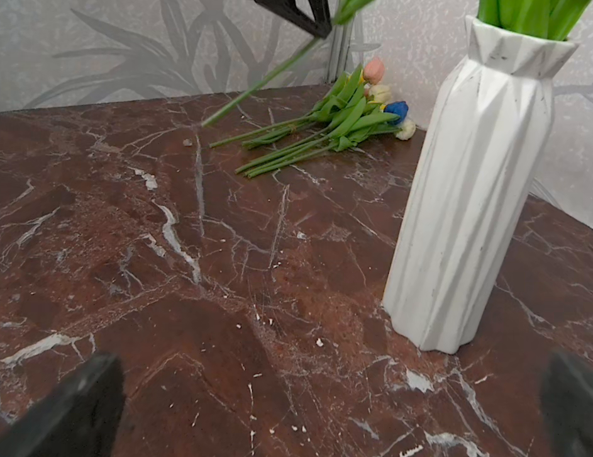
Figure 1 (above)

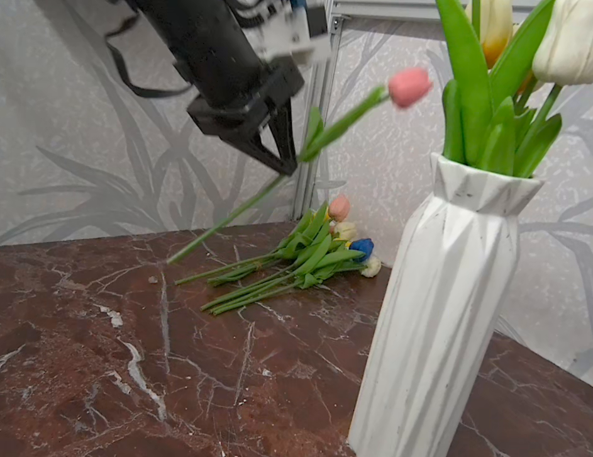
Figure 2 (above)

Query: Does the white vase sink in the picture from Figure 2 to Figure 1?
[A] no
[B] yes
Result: [A] no
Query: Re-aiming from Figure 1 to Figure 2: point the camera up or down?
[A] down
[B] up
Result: [B] up
